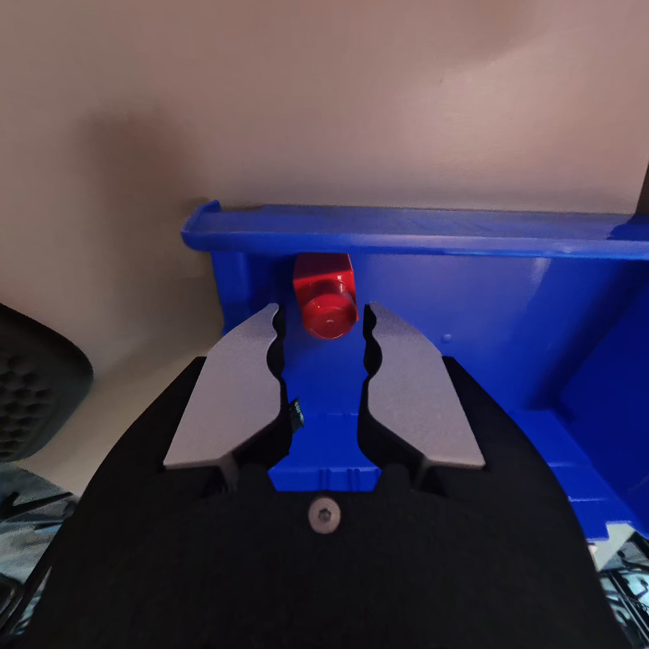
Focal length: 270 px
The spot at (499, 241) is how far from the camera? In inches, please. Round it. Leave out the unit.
3
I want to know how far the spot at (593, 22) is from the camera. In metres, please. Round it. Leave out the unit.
0.12
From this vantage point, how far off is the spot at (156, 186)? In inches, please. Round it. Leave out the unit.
6
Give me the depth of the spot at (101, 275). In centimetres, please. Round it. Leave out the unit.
17
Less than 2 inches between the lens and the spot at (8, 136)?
nope
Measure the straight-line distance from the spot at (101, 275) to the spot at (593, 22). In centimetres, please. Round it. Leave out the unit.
28
